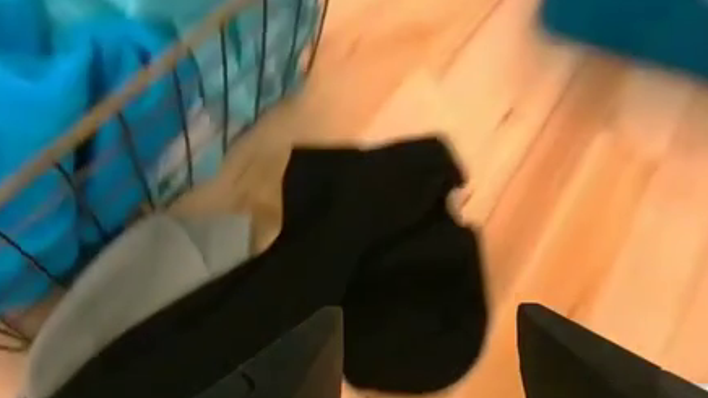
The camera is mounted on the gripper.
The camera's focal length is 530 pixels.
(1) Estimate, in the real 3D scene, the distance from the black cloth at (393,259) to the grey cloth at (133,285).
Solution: 0.133m
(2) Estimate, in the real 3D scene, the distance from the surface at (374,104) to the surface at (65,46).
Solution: 0.188m
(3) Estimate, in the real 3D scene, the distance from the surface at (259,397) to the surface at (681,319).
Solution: 0.301m
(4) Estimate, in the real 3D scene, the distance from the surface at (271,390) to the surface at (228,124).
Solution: 0.243m
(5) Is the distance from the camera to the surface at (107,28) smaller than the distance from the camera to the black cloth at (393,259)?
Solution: Yes
